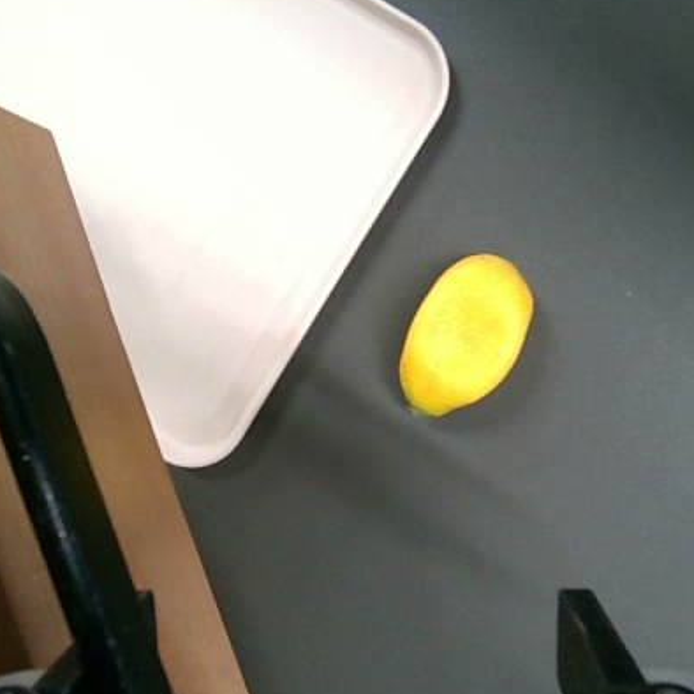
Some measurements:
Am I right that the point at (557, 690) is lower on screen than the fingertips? yep
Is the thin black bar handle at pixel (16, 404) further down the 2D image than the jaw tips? nope
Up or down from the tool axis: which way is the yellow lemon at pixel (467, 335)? up
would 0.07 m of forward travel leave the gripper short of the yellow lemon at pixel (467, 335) yep
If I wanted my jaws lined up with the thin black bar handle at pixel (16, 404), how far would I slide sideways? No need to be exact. 2 in to the left
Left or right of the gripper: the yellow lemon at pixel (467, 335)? right
